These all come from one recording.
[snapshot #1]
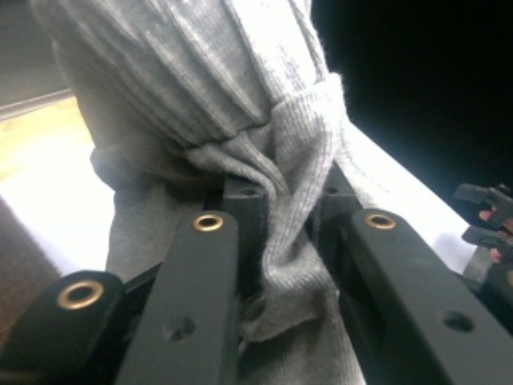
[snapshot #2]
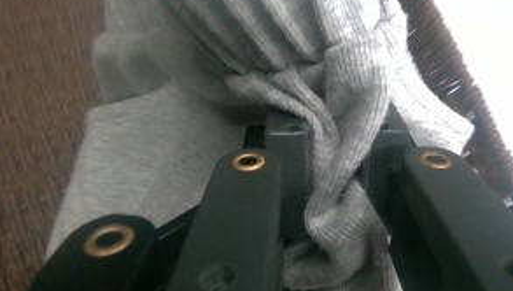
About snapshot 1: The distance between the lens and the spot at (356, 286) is 7.7cm.
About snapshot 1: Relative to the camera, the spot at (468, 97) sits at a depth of 63.0cm.
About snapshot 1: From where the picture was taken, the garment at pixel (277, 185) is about 9.0cm away.
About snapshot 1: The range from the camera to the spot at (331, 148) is 8.8cm.
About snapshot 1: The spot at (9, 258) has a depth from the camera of 35.2cm.
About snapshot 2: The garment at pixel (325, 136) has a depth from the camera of 8.7cm.
